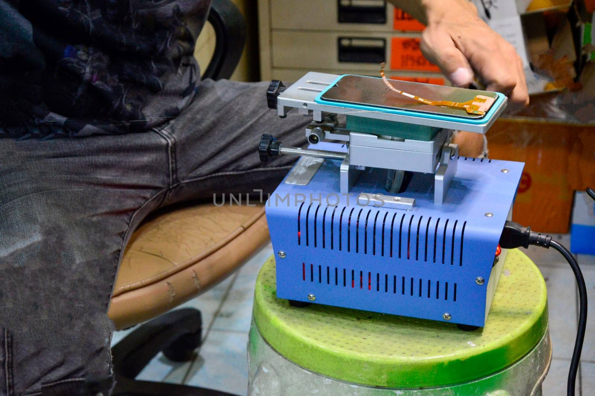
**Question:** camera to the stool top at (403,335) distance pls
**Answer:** Around 0.873 meters.

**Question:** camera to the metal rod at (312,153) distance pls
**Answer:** Around 0.912 meters.

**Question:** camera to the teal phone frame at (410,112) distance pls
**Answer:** Around 0.820 meters.

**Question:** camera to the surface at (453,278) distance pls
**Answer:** Around 0.837 meters.

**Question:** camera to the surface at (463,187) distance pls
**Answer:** Around 0.890 meters.

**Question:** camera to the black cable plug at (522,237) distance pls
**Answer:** Around 0.837 meters.

